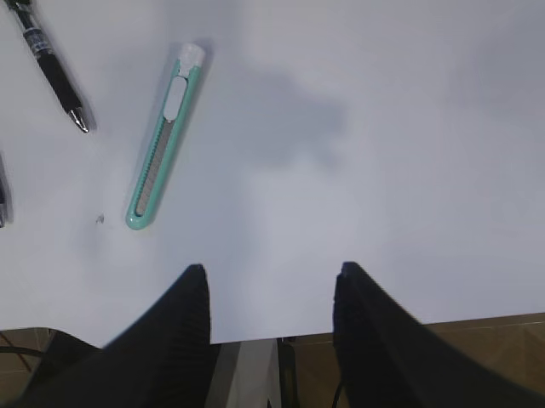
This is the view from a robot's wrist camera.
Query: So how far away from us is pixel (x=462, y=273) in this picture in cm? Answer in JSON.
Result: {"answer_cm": 28.7}
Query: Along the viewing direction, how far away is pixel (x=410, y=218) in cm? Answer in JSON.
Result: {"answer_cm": 28.4}
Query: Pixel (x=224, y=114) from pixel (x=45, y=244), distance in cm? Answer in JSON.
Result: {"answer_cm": 15.5}
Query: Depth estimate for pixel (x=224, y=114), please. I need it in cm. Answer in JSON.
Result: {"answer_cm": 28.1}
